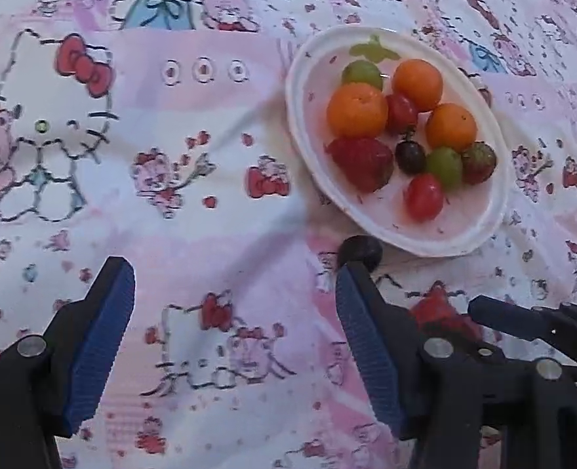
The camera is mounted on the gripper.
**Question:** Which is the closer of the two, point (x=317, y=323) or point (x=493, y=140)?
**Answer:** Point (x=317, y=323).

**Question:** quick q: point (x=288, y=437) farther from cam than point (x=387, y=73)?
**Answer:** Nope.

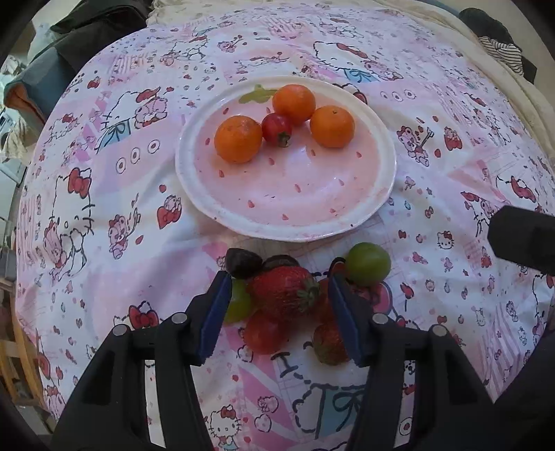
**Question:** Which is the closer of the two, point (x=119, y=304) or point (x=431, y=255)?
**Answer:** Point (x=119, y=304).

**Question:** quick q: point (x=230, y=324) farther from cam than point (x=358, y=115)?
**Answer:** Nope.

